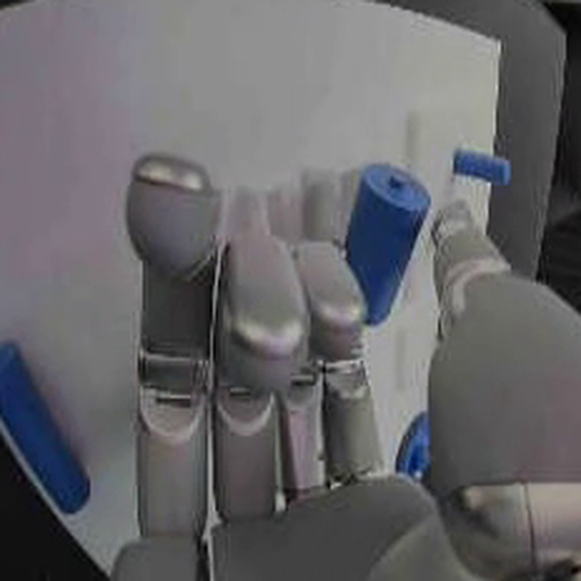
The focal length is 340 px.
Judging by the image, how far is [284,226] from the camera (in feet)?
0.507

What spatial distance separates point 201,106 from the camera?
118 millimetres

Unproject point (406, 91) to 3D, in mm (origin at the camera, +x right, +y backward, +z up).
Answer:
(67, -181, 98)

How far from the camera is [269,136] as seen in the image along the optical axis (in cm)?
13.8

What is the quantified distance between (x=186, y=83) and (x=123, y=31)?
0.089 ft

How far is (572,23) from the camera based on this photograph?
32.01 inches

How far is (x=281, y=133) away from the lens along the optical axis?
141mm

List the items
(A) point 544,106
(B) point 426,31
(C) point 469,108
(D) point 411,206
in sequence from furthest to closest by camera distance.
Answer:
(A) point 544,106 → (C) point 469,108 → (B) point 426,31 → (D) point 411,206

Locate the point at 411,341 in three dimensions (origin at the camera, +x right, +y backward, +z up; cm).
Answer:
(9.5, -25.3, -3.3)

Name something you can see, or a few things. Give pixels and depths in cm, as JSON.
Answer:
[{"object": "blue peg", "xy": [381, 239], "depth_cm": 15.1}]

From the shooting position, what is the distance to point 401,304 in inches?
8.97

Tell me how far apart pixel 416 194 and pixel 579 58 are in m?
1.421

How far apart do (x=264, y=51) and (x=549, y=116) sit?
1.814 feet

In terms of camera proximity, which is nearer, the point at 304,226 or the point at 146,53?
the point at 146,53

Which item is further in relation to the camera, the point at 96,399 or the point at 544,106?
the point at 544,106

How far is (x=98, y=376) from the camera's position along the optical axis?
119 mm

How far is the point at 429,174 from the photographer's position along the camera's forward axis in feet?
0.696

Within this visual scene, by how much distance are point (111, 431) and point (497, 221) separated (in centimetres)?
40.2
